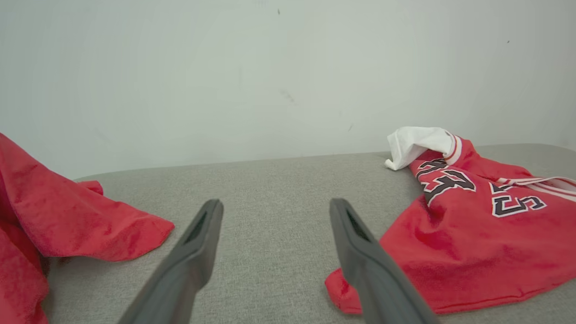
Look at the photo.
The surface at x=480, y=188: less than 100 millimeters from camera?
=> no
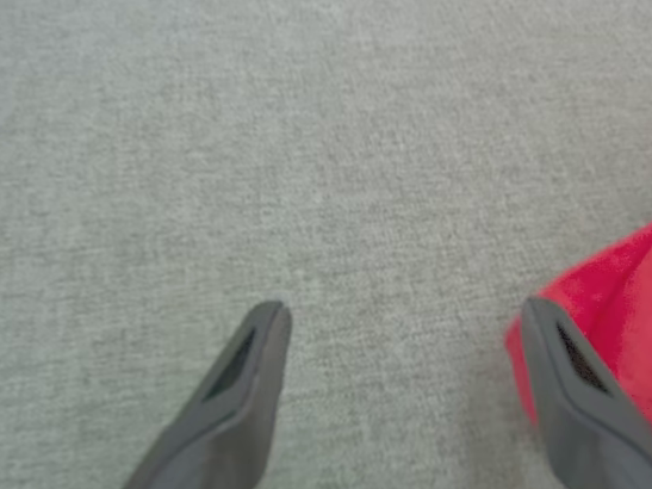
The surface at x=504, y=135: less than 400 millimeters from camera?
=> yes
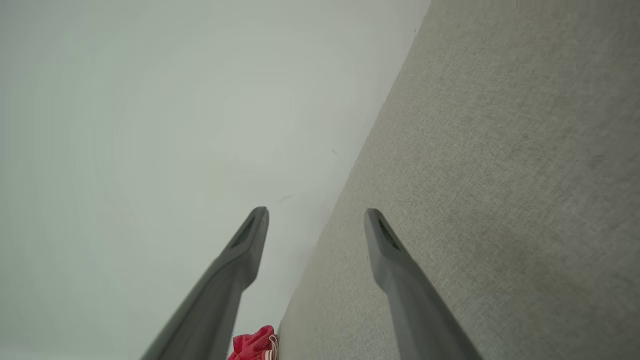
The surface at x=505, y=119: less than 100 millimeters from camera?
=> no
